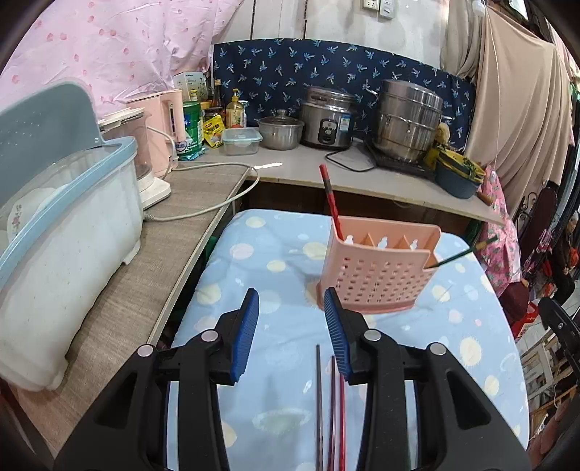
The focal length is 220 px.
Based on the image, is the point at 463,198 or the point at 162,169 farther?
the point at 463,198

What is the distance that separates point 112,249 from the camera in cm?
23.7

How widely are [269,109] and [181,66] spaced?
534mm

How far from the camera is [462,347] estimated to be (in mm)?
275

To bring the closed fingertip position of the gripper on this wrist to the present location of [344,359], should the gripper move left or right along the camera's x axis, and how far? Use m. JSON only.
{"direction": "right", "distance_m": 0.020}

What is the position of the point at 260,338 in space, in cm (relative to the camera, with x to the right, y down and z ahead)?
(-4.5, 15.4, 30.3)

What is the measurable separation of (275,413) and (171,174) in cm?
62.9

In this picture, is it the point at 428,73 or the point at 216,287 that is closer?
the point at 216,287

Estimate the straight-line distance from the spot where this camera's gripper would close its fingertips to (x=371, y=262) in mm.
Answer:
179

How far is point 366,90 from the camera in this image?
35.69 inches

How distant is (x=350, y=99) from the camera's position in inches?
30.21

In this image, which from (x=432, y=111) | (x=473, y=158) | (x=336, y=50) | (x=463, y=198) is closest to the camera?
(x=432, y=111)

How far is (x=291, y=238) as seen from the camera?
0.486m

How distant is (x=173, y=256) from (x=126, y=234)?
90 mm

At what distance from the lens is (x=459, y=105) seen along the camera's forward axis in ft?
2.537

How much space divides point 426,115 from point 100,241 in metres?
0.980

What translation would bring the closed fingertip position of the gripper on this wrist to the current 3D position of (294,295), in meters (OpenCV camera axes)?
(0.007, 0.068, 0.242)

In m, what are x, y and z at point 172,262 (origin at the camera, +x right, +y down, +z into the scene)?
(-0.191, 0.044, 0.321)

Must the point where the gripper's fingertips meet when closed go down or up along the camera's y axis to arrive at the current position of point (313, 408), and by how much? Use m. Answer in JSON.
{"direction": "down", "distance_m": 0.192}

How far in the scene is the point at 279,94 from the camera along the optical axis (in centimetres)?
99.6

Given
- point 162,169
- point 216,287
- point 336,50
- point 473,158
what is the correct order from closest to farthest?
1. point 216,287
2. point 162,169
3. point 336,50
4. point 473,158

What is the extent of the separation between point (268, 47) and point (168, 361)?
123.1cm

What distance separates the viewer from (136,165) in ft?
1.556

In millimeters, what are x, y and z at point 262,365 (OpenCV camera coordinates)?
(-39, 181, 271)

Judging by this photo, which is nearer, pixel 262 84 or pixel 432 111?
pixel 432 111

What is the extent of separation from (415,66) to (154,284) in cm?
134.8

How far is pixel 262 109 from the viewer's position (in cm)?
107.5
